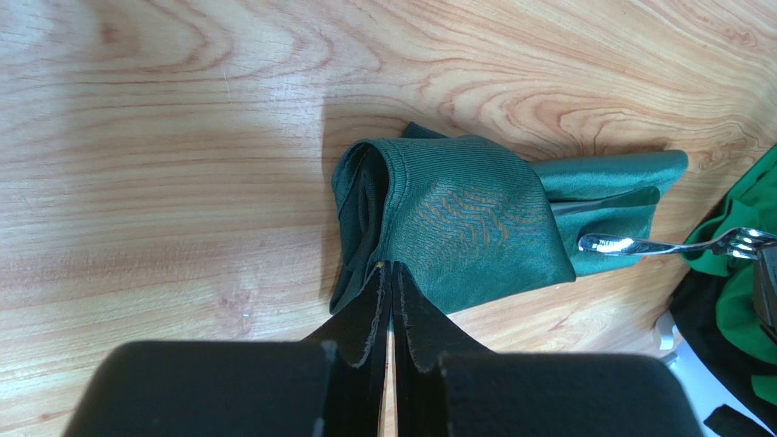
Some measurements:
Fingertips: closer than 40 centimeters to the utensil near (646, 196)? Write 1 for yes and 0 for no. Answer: 1
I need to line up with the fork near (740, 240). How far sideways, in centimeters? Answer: The lateral shift required before the jaws line up with the fork near (740, 240) is 24.6 centimeters to the right.
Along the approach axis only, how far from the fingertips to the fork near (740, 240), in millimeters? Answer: In the pointing direction, the distance still to close between the jaws and the fork near (740, 240) is 89 millimeters.
